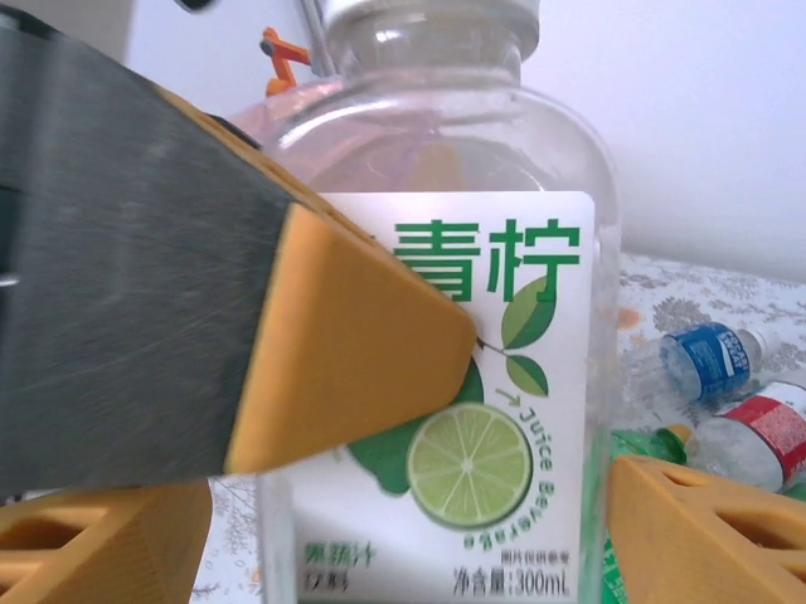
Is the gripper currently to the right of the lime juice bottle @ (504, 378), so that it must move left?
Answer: no
